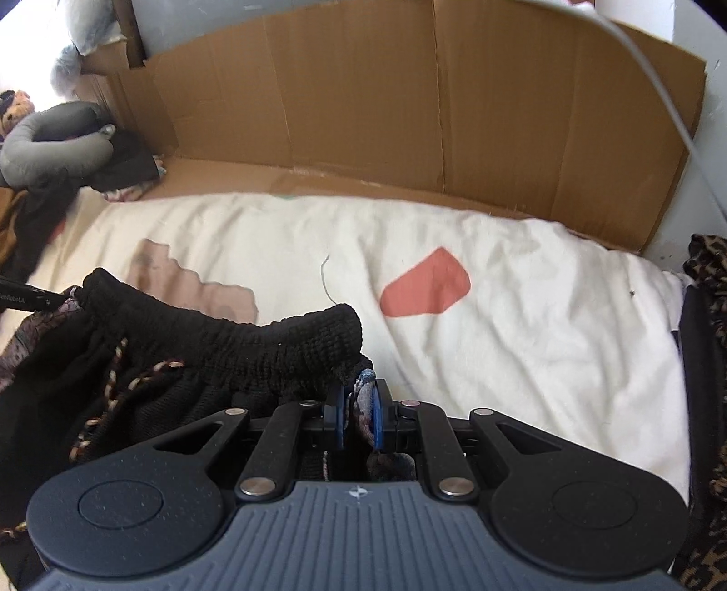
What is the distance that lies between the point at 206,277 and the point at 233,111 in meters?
0.287

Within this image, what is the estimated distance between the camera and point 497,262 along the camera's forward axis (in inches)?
9.89

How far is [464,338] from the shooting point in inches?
8.58

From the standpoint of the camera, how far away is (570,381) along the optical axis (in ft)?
0.595

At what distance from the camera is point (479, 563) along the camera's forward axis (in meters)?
0.037

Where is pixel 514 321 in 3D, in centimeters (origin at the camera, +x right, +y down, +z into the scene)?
(10.7, 0.9, 21.9)

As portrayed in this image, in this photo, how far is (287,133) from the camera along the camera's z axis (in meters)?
0.391

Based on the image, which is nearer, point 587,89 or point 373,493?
point 373,493

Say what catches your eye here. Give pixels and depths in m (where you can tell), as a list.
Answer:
- grey neck pillow (55, 146)
- waistband (255, 341): 0.156 m
- cardboard wall (409, 105): 0.285 m
- leopard-print pillow (713, 289)

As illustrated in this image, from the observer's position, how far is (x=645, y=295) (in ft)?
0.677

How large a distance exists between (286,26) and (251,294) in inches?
11.80

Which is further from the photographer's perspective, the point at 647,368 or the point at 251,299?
the point at 251,299

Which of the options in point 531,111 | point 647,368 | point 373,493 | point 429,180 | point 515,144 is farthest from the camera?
point 429,180

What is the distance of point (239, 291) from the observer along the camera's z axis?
0.267 metres

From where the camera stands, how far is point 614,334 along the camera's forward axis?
0.192m

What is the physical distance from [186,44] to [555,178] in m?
0.519

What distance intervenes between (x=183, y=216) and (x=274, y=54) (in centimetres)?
22.2

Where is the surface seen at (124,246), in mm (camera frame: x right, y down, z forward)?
(-285, -75, 334)
